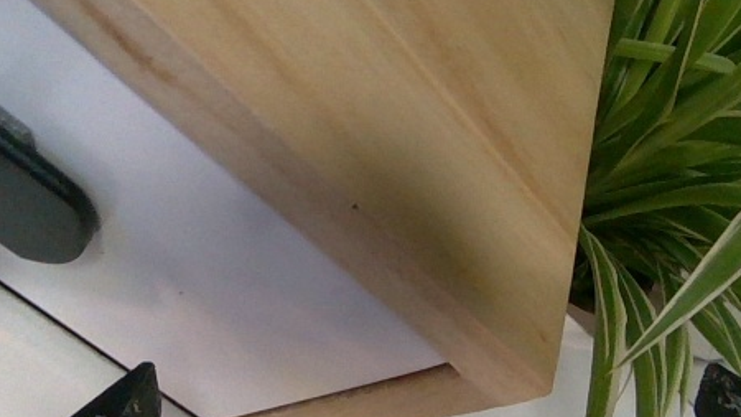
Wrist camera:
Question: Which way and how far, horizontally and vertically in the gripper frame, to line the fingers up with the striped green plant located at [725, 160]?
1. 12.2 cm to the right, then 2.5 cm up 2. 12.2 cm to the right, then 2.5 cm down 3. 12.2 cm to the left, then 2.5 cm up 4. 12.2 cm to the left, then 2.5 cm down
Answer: 2.

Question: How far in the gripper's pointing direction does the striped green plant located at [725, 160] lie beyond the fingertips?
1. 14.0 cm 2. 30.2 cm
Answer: 1.

